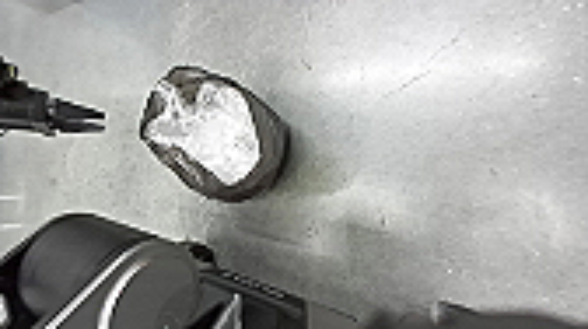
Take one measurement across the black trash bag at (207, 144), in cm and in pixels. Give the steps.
Physical span ≈ 20.9 cm
Opposite edges: (185, 179), (243, 91)
Apparent span = √((243 - 185)² + (179 - 91)²) = 105 px
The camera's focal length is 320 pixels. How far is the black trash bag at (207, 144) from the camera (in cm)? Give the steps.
Distance = focal length × physical span / apparent span = 320 × 20.9 / 105 = 63.7 cm
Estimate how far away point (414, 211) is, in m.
0.630
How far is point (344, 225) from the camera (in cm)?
69.5
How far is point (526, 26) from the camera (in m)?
0.567
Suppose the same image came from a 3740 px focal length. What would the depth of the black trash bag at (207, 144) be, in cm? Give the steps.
Distance = focal length × physical span / apparent span = 3740 × 20.9 / 105 = 744.4 cm
